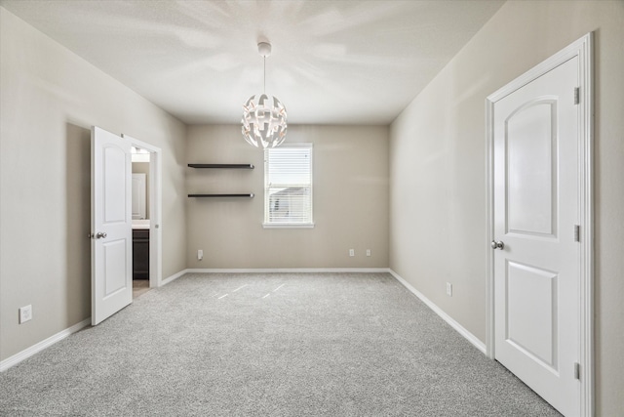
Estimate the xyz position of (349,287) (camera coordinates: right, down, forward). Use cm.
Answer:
(55, 116, 421)

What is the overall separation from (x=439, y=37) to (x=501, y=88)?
2.52 ft

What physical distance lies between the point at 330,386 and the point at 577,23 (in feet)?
8.33

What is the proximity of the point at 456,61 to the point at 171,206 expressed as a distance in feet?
14.3

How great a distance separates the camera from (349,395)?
1812 millimetres

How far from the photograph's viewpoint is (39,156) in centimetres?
243

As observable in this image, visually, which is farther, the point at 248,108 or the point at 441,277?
the point at 441,277

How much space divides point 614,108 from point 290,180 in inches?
168

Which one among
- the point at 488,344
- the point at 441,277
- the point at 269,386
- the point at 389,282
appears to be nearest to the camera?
the point at 269,386

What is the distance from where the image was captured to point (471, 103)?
2.53 m

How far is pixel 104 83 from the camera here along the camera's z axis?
317 centimetres

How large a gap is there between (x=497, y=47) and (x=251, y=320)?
3.26 metres

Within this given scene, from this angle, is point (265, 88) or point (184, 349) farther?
point (265, 88)

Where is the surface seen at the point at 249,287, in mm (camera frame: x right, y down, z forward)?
(-923, 1160, 4223)

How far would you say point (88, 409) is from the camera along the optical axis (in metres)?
1.68

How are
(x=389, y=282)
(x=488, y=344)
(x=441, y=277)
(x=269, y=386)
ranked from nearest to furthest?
(x=269, y=386), (x=488, y=344), (x=441, y=277), (x=389, y=282)

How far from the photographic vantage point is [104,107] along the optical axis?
3189 mm

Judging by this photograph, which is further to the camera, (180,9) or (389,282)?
(389,282)

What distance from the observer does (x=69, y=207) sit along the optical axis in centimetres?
274

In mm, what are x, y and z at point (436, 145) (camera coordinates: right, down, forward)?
(1401, -714, 3240)

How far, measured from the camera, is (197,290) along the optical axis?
409 cm

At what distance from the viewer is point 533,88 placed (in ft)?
5.97

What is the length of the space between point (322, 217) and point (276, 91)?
2346 mm
